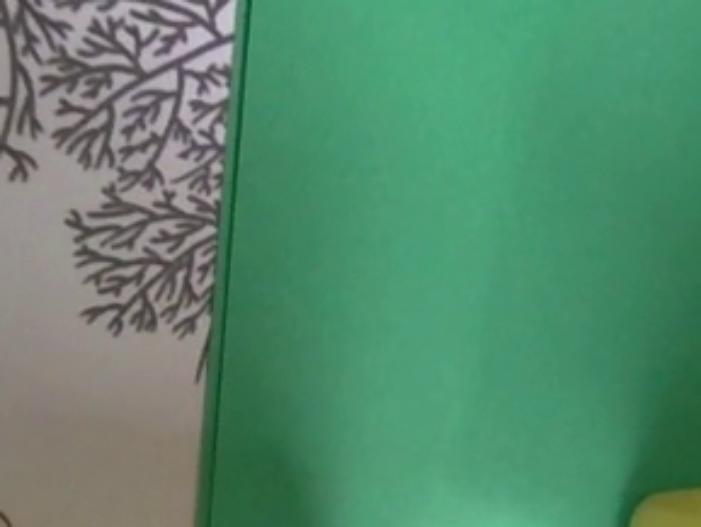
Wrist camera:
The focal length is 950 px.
1. Check if point [323, 59] is closer to camera than point [624, 508]. Answer in JSON.
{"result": true}
2. From point [331, 91], how far is point [139, 518]? (Unit: centimetres) Answer in JSON.
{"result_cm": 4.2}
3. Determine the distance from point [338, 282] to point [631, 224]. (Unit: centimetres) Answer in JSON.
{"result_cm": 3.5}
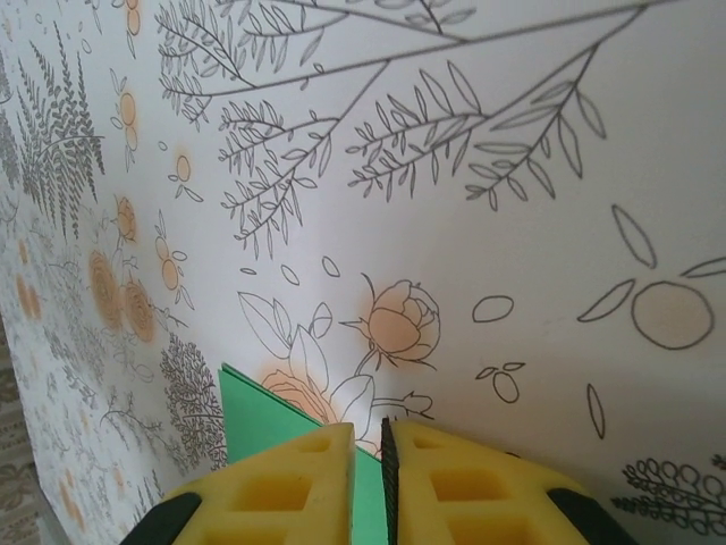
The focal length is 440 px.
4. Check if point [212, 266] is closer to camera than point [403, 31]. Answer in JSON.
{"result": false}
5. From point [508, 57], how far is point [425, 93]? (Unit: centimetres) Answer in JSON.
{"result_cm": 1.5}
6. Determine the distance from point [110, 268] to point [403, 31]. (Unit: centimetres) Answer in JSON.
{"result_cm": 18.3}
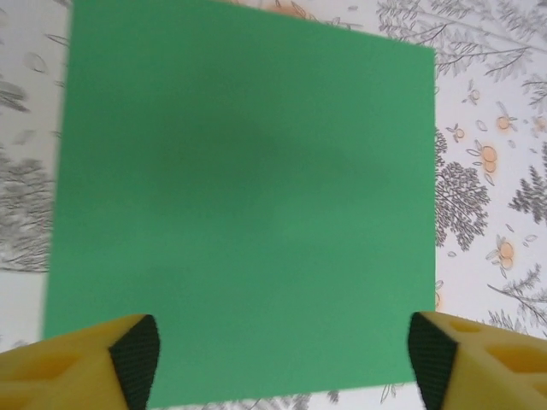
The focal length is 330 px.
7. Check if point [523, 371] is closer to camera than point [516, 56]. Answer in JSON.
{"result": true}
8. From point [285, 222], how far is point [516, 56]? (Unit: centimetres) Answer in JSON.
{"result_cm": 19.1}
9. Determine the distance from point [412, 115] to point [523, 371]. (Unit: centimetres) Answer in JSON.
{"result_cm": 15.0}
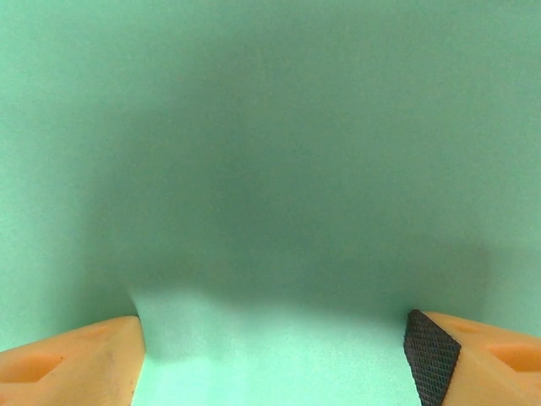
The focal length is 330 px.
10. Check if point [62, 41] is closer to camera than point [186, 374]. Answer in JSON.
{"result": true}
11. From point [390, 260], how far is point [457, 287]? (Unit: centimetres) Answer in JSON.
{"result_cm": 2.1}
12. Determine the distance from point [37, 214] to point [398, 314]. (Unit: centimetres) Answer in JSON.
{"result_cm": 9.8}
